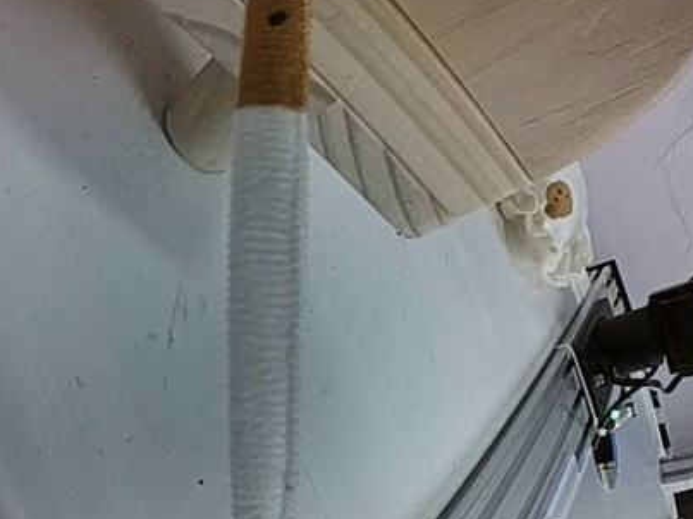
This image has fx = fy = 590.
[INFO] farther target (the surface at (30,105), the surface at (227,165)): the surface at (227,165)
[INFO] farther target (the surface at (490,119), the surface at (477,334)): the surface at (477,334)
[INFO] farther target (the surface at (456,148), the surface at (408,404)): the surface at (408,404)
[INFO] range the surface at (678,275) to the surface at (227,165): 0.674 m
[INFO] the surface at (678,275) range from camera: 0.699 m
[INFO] spatial distance the surface at (456,148) to the surface at (30,105): 0.142 m
